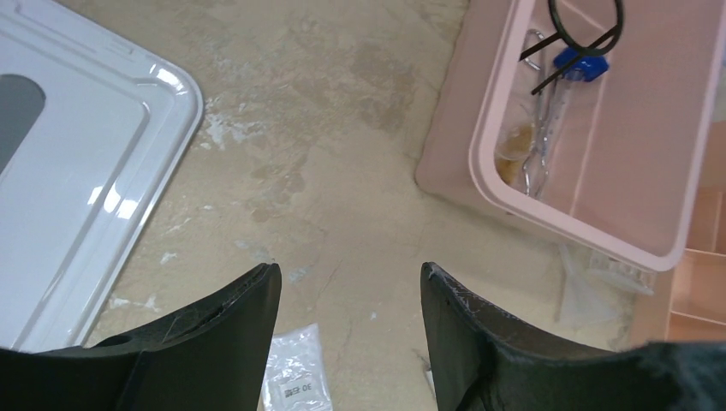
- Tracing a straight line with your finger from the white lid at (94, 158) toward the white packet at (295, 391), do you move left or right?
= right
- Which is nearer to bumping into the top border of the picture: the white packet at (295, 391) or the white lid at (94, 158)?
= the white lid
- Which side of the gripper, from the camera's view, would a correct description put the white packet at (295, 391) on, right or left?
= left
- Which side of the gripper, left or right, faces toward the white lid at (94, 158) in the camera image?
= left
